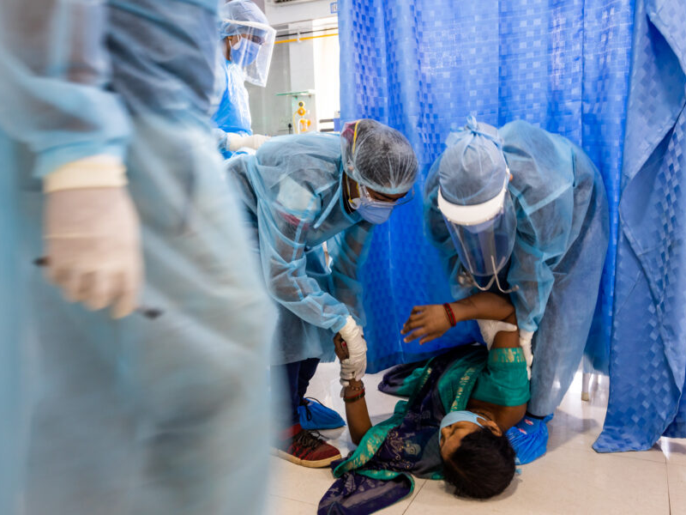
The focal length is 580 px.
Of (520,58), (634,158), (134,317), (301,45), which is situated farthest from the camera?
(301,45)

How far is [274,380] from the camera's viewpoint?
3.09 ft

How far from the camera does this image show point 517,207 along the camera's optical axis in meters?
1.66

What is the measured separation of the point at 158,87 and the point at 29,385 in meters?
0.36

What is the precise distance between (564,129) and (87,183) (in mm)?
1657

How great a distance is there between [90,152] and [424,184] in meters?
1.55

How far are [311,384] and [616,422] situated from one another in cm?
113

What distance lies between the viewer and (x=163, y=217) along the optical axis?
65 centimetres

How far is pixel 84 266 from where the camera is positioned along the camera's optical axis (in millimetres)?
575

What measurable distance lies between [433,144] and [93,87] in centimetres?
156

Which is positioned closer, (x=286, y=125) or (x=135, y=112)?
(x=135, y=112)

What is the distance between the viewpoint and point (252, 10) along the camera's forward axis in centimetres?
262

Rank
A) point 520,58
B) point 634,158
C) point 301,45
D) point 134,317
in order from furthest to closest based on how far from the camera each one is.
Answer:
1. point 301,45
2. point 520,58
3. point 634,158
4. point 134,317

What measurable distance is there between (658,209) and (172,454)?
1496 millimetres

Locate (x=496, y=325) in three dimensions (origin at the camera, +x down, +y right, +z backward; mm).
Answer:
(214, 483, -1829)

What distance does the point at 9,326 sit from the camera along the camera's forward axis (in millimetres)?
651

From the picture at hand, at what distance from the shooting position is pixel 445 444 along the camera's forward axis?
4.98ft

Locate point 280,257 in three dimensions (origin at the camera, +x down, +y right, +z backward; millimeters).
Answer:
(1, -171, -1596)

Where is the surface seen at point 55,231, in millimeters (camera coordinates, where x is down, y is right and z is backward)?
(-26, -288, -576)

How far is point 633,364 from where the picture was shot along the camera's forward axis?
67.1 inches

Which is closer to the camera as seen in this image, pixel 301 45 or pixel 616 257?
pixel 616 257

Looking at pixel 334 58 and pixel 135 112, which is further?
pixel 334 58

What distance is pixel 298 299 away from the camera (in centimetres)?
161
